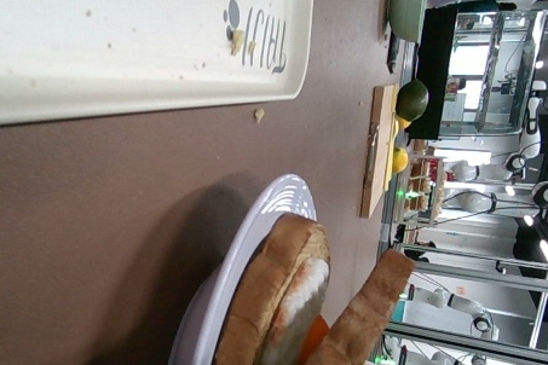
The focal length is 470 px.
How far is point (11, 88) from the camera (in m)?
0.113
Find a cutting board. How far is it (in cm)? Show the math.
Position in the image: (384, 94)
Opposite edges: (372, 214), (387, 85)
Size in pixels = √((387 - 372)² + (214 - 85)²) = 130 px
Actual size ≈ 24.1 cm
Distance = focal length × actual size / size in pixels = 470 × 24.1 / 130 = 87.1 cm
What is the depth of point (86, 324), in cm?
15.7
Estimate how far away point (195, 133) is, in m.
0.210
